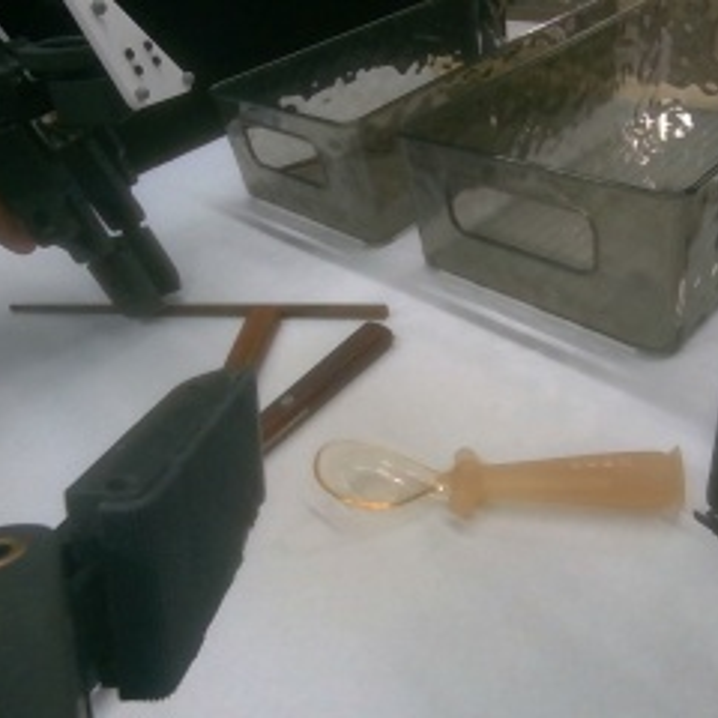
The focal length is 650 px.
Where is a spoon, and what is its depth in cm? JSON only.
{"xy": [378, 480], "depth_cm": 25.3}
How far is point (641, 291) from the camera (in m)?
0.261
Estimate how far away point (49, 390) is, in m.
0.335
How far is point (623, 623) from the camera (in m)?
0.195
